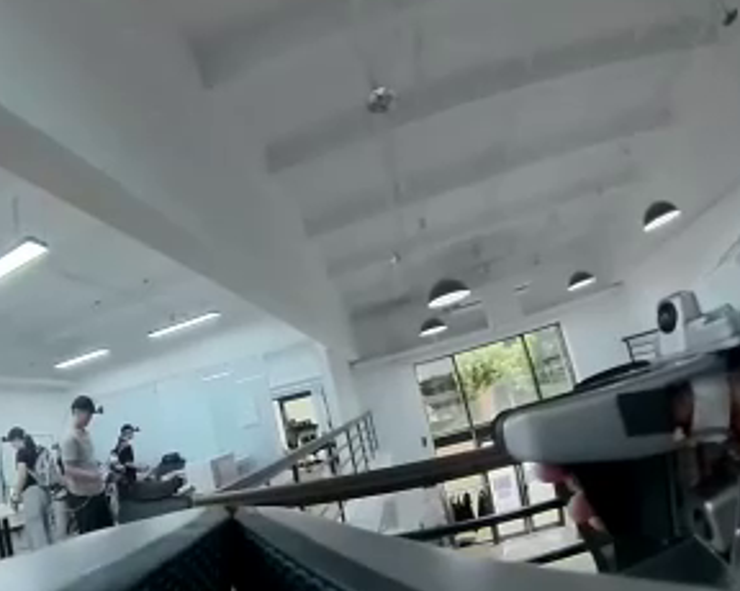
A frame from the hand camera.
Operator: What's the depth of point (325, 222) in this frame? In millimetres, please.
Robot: 5588mm.
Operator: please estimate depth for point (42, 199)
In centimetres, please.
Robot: 289.8cm.
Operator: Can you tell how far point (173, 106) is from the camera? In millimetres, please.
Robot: 1893mm.
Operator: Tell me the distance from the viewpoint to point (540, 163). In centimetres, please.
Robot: 592.7cm.
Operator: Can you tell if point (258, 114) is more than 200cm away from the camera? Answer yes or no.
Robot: Yes.
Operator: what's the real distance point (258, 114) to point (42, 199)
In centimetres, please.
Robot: 232.3cm.
